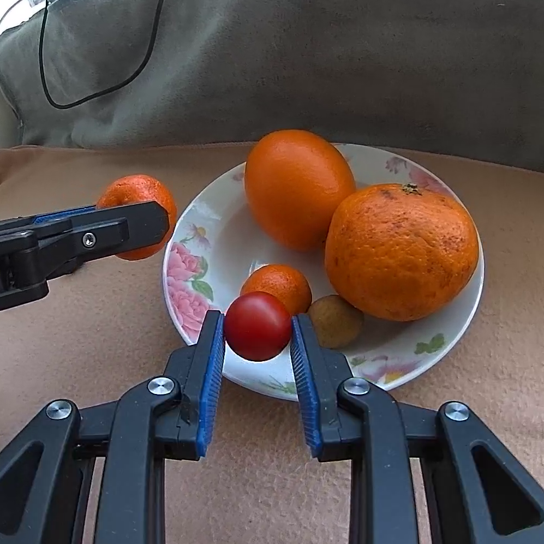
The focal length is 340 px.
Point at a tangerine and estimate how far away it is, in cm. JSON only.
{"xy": [298, 177], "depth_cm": 17.1}
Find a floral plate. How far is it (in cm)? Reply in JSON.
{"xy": [216, 245], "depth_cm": 20.8}
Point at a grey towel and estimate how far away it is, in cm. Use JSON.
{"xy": [468, 43], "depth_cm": 15.3}
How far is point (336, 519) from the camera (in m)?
0.103
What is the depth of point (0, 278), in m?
0.066
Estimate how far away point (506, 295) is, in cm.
15.4
